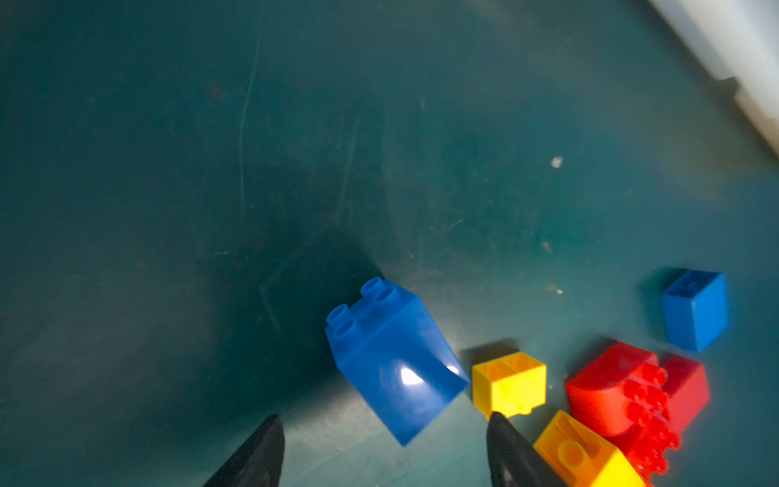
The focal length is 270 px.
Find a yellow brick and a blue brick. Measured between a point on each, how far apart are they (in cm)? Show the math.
Yellow brick: pixel (509, 379), depth ≈ 12.3 cm
Blue brick: pixel (396, 359), depth ≈ 8.4 cm
Difference in the image plane ≈ 5.7 cm
Depth difference = 12.3 − 8.4 = 3.9 cm
Distance = √(difference in the image plane² + depth difference²) = √(5.7² + 3.9²) = 6.9 cm
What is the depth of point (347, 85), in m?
0.098
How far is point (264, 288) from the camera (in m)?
0.098
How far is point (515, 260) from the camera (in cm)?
13.3
